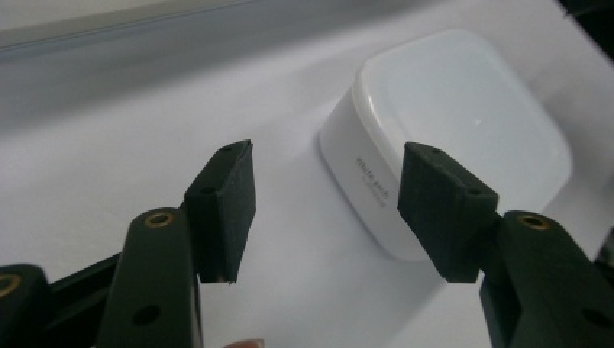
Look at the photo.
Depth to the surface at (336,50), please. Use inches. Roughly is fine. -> 10 inches
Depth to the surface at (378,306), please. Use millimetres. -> 179 millimetres
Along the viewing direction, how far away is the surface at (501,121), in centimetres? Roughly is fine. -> 18 centimetres
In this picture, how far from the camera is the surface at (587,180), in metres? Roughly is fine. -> 0.31 metres
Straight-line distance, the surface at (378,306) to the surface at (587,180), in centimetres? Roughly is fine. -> 27 centimetres
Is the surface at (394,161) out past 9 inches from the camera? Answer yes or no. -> no
